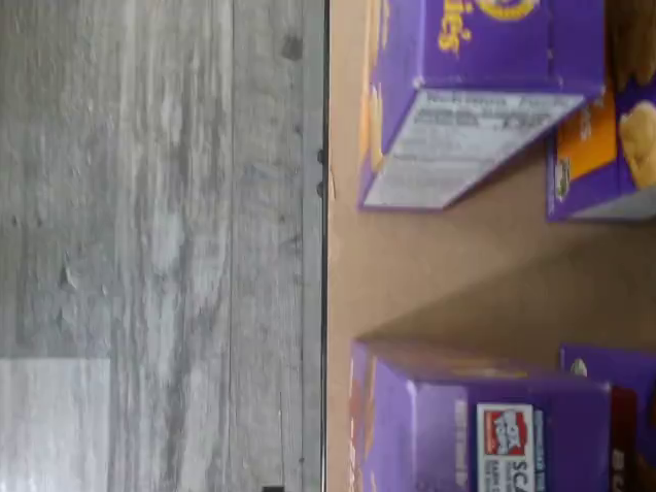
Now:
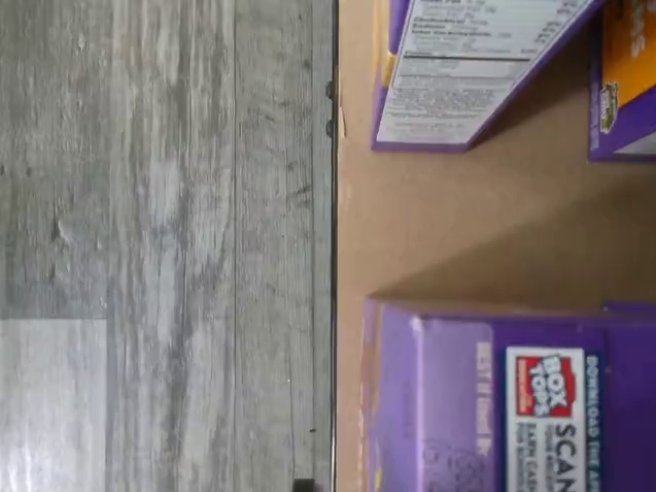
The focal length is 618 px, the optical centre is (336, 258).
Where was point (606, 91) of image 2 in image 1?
[559, 164]
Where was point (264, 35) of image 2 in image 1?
[259, 101]
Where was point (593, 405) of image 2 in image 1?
[540, 447]
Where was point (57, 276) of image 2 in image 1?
[64, 319]
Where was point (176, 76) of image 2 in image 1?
[179, 138]
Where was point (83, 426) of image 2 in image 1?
[87, 459]
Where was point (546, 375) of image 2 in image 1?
[505, 425]
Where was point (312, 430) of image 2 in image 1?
[301, 459]
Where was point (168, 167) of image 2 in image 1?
[170, 219]
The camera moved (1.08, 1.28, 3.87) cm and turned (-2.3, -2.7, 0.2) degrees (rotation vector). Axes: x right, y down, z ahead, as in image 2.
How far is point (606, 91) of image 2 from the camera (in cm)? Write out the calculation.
In image 1: (559, 164)
Lens distortion: small
Without the rotation = (559, 164) rotated by (2.3, 2.7, -0.2) degrees = (594, 136)
Shift in y = 136 − 91 = 45 px
Pixels from centre = 136 − 258 = -122 px
Depth = (focal length × move down − pixels from centre × move ahead) / shift = (618 × 1.28 − (-122) × 3.87) / 45 = (791.04 − (-472.14)) / 45 = 1263.18 / 45 = 28.1 cm
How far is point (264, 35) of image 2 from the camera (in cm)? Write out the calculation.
In image 1: (259, 101)
Lens distortion: small
Without the rotation = (259, 101) rotated by (2.3, 2.7, -0.2) degrees = (287, 75)
Shift in y = 75 − 35 = 40 px
Pixels from centre = 75 − 258 = -183 px
Depth = (focal length × move down − pixels from centre × move ahead) / shift = (618 × 1.28 − (-183) × 3.87) / 40 = (791.04 − (-708.21)) / 40 = 1499.25 / 40 = 37.5 cm
